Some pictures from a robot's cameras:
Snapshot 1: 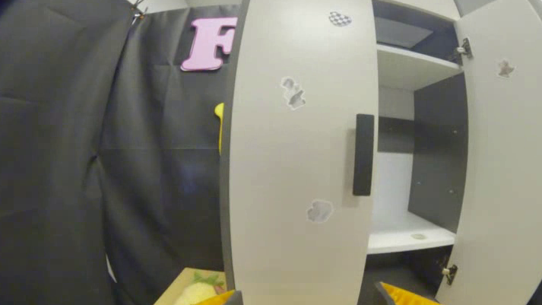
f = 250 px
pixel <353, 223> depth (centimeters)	41.0
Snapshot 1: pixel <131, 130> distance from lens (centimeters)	84.8
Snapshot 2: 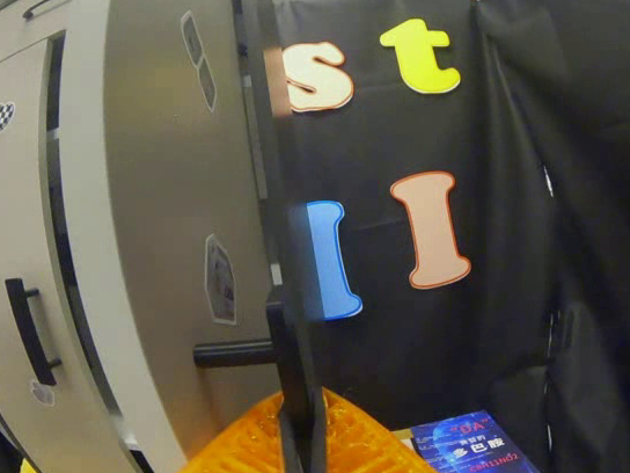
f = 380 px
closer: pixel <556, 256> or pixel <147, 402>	pixel <147, 402>
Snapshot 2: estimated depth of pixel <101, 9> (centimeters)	8.9
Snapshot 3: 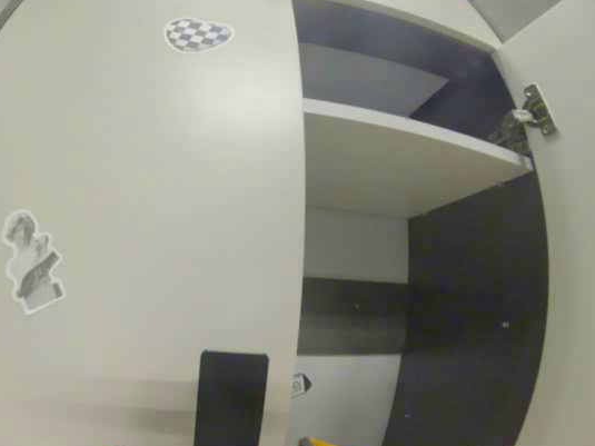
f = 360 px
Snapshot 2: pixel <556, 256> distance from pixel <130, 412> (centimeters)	97.1
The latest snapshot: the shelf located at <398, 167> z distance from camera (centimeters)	33.9
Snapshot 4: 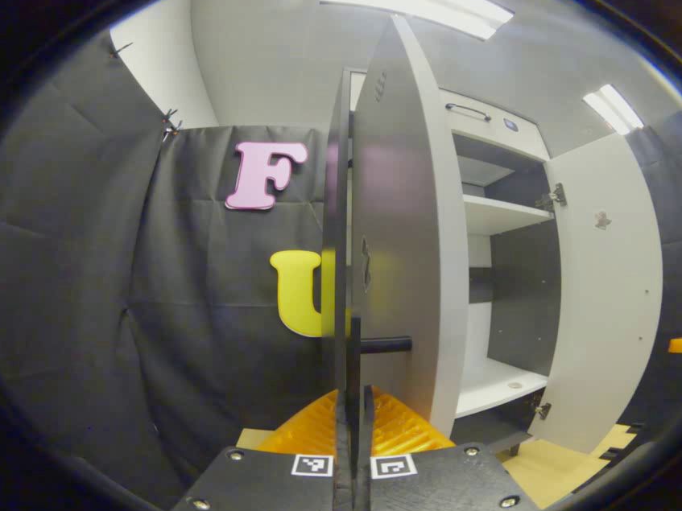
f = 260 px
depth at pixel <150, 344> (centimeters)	61.3
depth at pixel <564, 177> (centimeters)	39.4
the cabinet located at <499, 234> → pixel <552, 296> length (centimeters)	28.2
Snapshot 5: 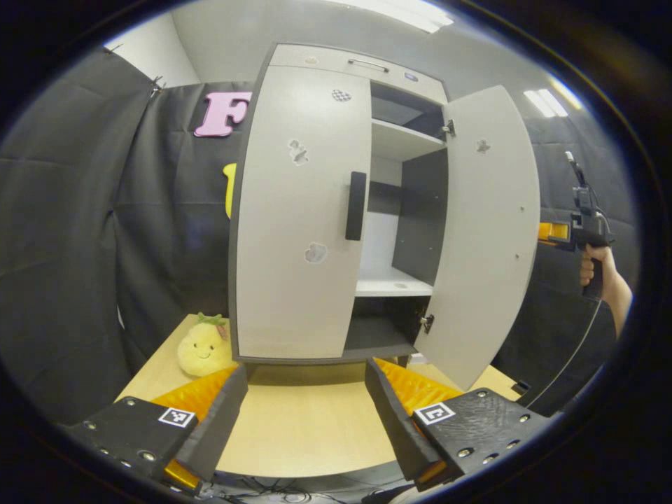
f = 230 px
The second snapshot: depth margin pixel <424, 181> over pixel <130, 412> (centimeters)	78.4
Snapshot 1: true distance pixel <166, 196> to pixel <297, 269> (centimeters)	64.5
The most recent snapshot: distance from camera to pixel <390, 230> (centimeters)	82.1
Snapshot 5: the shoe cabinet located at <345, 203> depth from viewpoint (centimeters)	45.8
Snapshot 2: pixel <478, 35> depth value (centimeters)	88.3
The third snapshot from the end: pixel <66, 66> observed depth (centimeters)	19.0
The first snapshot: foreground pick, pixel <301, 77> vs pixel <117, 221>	pixel <301, 77>
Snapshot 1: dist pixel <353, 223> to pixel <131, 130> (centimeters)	87.2
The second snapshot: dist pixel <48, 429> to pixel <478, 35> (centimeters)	142.2
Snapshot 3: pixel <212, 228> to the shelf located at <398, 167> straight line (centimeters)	22.0
